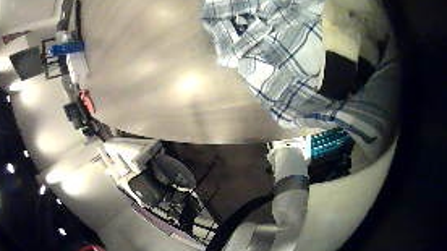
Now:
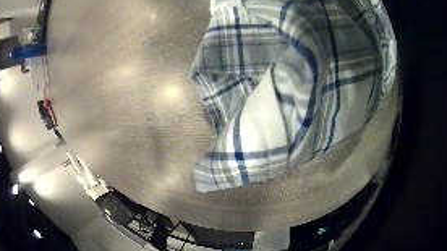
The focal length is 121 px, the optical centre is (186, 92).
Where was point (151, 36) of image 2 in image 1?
[192, 14]
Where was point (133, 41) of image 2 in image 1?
[183, 17]
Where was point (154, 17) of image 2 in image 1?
[193, 6]
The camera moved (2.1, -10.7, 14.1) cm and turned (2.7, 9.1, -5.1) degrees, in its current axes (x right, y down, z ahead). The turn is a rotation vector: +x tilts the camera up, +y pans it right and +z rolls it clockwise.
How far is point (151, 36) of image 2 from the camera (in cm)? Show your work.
Same point in image 1: (192, 14)
Lens distortion: too large to triangulate
Estimated depth ≈ 9.8 cm
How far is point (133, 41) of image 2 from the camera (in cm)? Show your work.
Same point in image 1: (183, 17)
Lens distortion: too large to triangulate
Estimated depth ≈ 10.7 cm
